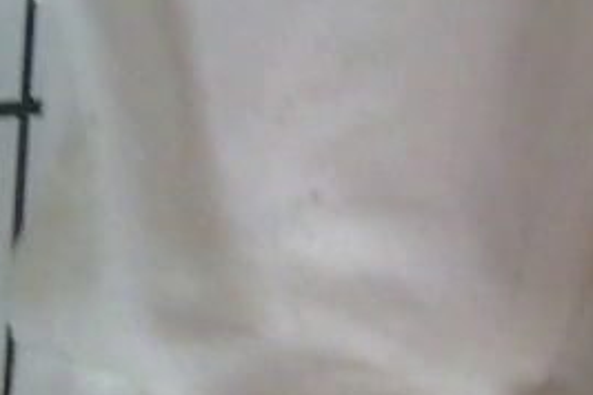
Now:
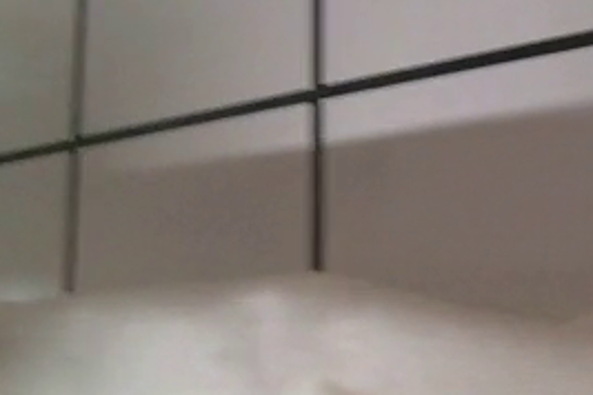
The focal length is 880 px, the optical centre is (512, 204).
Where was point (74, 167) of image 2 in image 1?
[24, 142]
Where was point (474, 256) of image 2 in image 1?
out of view
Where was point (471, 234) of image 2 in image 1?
out of view
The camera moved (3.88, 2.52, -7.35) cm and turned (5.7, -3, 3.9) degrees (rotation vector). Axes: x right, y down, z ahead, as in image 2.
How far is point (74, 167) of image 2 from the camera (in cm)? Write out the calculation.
Match in image 1: (24, 142)
Lens distortion: small
With the camera's turn undone = (24, 142) rotated by (-5.7, 3, -3.9) degrees = (83, 261)
Parallax in y = 261 - 167 = 94 px
Pixels from centre = 261 - 204 = 57 px
Depth = (focal length × move down - pixels from centre × move ahead) / parallax = (880 × 2.52 - 57 × (-7.35)) / 94 = (2217.6 - (-418.95)) / 94 = 2636.55 / 94 = 28.0 cm
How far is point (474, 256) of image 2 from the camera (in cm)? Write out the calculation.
Match in image 1: out of view, so can't triangulate
Depth by eye ≈ 20.7 cm
